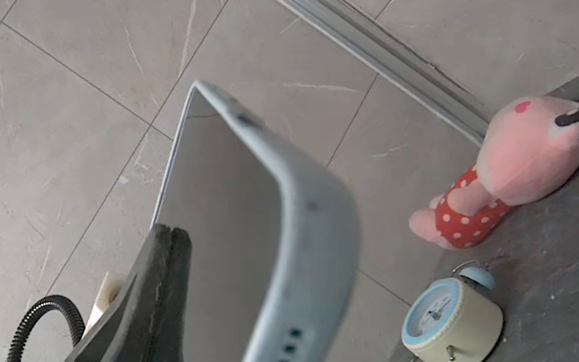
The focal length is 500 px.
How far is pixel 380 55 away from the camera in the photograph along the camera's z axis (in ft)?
2.755

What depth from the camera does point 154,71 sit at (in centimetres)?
74.1

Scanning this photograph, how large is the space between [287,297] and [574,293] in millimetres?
474

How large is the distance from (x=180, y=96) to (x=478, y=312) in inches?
18.81

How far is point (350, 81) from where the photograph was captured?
2.750 ft

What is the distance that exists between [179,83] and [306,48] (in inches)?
8.12

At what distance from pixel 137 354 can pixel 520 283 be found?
19.05 inches

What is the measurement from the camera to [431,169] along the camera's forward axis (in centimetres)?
84.1

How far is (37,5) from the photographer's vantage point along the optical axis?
2.335 feet

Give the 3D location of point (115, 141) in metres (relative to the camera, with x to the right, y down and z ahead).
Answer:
(-0.252, -0.052, 0.696)

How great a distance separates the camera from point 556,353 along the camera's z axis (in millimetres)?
440

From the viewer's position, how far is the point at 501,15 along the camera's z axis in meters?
0.731

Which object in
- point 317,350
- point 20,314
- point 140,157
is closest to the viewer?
point 317,350

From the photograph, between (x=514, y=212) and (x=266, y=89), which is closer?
(x=514, y=212)

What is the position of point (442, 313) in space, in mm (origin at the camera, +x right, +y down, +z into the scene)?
(144, 125, 512)

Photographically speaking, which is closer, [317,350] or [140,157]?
[317,350]

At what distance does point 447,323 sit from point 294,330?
0.470 meters

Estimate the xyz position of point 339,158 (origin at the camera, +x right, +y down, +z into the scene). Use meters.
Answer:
(0.065, -0.025, 0.798)

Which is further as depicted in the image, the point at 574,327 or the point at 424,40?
the point at 424,40

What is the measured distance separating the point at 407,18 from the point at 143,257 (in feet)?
2.369

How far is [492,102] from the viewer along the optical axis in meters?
0.851

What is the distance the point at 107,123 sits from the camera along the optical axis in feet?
2.294

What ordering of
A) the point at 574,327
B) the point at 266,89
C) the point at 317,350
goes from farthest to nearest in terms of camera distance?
the point at 266,89 → the point at 574,327 → the point at 317,350
